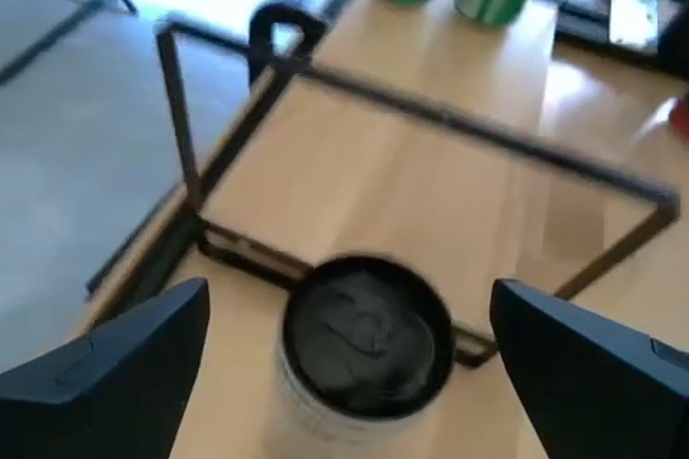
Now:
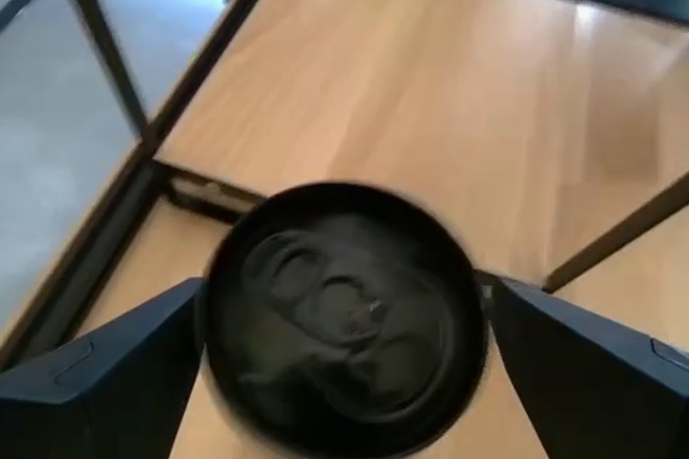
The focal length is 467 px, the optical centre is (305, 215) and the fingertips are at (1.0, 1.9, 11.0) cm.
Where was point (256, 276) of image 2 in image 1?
[317, 307]
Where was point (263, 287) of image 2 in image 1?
[321, 314]
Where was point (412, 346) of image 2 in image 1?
[408, 358]
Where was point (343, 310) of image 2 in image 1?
[368, 332]
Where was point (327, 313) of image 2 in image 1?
[359, 333]
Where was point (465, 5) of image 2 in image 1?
[452, 101]
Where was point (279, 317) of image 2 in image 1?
[332, 332]
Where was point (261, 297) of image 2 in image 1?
[320, 320]
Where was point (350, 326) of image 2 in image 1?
[372, 342]
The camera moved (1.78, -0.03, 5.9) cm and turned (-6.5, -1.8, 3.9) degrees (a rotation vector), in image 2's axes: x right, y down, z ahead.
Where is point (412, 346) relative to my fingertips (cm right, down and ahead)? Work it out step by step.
Match in image 1: (408, 358)
Lens distortion: small
Without the rotation = (408, 358) rotated by (6.5, 1.8, -3.9) degrees = (428, 295)
Disparity in y = 295 - 346 = -51 px
Pixels from centre = 295 - 215 = 80 px
Depth = (focal length × move down - pixels from centre × move ahead) / disparity = (467 × (-0.03) - 80 × 5.9) / (-51) = (-14.01 - 472) / (-51) = -486.01 / (-51) = 9.5 cm
Right of the camera = (x - centre x) × depth / focal length = (412 - 305) × 9.5 / 467 = 2.2 cm
Down from the camera = (y - centre y) × depth / focal length = (346 - 215) × 9.5 / 467 = 2.7 cm
Offset = (right, down, depth) - fingertips = (2.2, 2.7, 9.5) - (1.0, 1.9, 11.0) = (1.2, 0.8, -1.5) cm
Between the fingers? yes
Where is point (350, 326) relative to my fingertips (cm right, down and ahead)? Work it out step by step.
Match in image 1: (372, 342)
Lens distortion: small
Without the rotation = (372, 342) rotated by (6.5, 1.8, -3.9) degrees = (392, 282)
Disparity in y = 282 - 326 = -44 px
Pixels from centre = 282 - 215 = 67 px
Depth = (focal length × move down - pixels from centre × move ahead) / disparity = (467 × (-0.03) - 67 × 5.9) / (-44) = (-14.01 - 395.3) / (-44) = -409.31 / (-44) = 9.3 cm
Right of the camera = (x - centre x) × depth / focal length = (350 - 305) × 9.3 / 467 = 0.9 cm
Down from the camera = (y - centre y) × depth / focal length = (326 - 215) × 9.3 / 467 = 2.2 cm
Offset = (right, down, depth) - fingertips = (0.9, 2.2, 9.3) - (1.0, 1.9, 11.0) = (-0.1, 0.3, -1.7) cm
Between the fingers? yes
